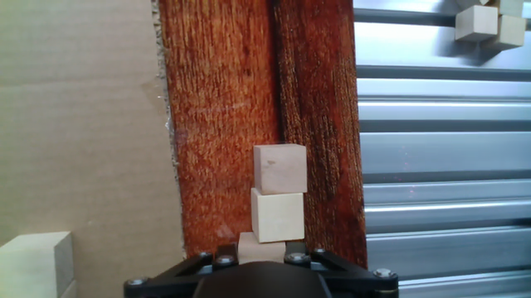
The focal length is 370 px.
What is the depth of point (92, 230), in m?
0.238
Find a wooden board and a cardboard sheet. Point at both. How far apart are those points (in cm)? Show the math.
Wooden board: pixel (314, 21), depth ≈ 26.3 cm
Cardboard sheet: pixel (89, 185), depth ≈ 23.6 cm
Offset across the image ≈ 18.3 cm
Depth offset = 26.3 - 23.6 = 2.7 cm
Total distance = sqrt(offset across the image^2 + depth offset^2) = sqrt(18.3^2 + 2.7^2) = 18.5 cm
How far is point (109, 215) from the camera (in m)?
0.240
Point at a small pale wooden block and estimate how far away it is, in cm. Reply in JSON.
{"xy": [476, 20], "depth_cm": 26.6}
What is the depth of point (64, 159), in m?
0.232
